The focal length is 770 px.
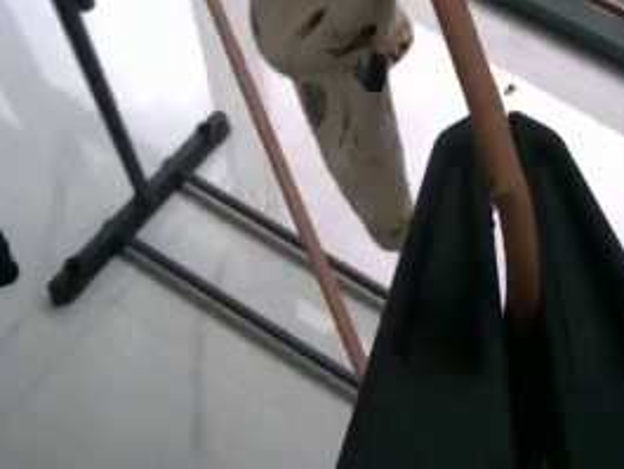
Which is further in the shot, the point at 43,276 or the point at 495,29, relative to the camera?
the point at 495,29

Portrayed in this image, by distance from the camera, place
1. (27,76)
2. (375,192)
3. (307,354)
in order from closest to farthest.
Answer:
(375,192) < (307,354) < (27,76)

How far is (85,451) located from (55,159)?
490mm

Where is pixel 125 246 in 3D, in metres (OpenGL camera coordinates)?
(-0.289, -0.016, -1.281)

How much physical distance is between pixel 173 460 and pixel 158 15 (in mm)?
833

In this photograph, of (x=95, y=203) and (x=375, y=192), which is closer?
(x=375, y=192)

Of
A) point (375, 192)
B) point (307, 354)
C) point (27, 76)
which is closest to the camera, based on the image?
point (375, 192)

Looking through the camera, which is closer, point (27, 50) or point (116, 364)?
point (116, 364)

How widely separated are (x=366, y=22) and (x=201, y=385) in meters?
0.855

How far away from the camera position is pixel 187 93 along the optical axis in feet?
4.657

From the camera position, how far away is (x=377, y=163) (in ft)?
1.715

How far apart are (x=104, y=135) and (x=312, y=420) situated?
0.609 meters

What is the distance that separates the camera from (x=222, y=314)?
4.008 ft

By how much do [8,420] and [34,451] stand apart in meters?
0.060

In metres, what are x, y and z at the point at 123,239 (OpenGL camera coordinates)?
(-0.291, -0.005, -1.272)

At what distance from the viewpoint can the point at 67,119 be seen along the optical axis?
1.390 meters

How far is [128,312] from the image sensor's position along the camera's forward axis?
48.35 inches

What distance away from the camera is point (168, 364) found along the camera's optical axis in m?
1.190

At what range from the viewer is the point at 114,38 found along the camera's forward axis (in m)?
1.477

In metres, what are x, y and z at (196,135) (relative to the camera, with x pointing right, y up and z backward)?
(-0.193, 0.171, -1.343)

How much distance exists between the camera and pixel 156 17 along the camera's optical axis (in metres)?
1.501

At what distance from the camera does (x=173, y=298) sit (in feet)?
4.060

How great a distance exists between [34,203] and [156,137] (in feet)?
0.726
